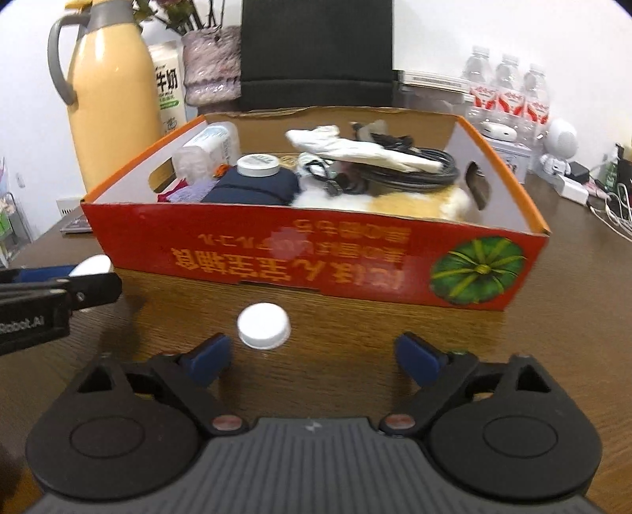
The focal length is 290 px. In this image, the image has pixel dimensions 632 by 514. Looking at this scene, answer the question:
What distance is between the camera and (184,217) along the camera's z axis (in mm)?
163

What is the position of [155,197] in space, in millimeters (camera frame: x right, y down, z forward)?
(-159, -67, 257)

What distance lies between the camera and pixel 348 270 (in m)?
0.172

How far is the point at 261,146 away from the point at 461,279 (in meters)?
0.301

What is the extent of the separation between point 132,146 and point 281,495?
0.397 m

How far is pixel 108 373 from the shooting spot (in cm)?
6.6

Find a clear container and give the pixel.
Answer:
(205, 152)

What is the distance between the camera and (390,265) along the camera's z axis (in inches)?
6.43

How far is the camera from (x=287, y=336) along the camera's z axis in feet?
0.546

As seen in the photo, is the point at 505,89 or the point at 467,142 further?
the point at 505,89

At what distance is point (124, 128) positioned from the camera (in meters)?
0.283

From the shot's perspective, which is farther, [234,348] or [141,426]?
[234,348]

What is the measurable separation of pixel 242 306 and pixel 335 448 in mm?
150

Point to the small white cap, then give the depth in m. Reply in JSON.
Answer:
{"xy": [264, 325], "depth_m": 0.159}

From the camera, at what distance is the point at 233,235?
0.167 meters

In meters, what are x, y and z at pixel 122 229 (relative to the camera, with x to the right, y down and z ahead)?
(-0.141, -0.026, 0.182)

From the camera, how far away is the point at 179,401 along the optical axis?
62 millimetres

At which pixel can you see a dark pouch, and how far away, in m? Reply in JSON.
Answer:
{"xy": [257, 186], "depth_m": 0.241}

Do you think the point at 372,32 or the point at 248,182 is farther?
the point at 372,32

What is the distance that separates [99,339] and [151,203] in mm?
101
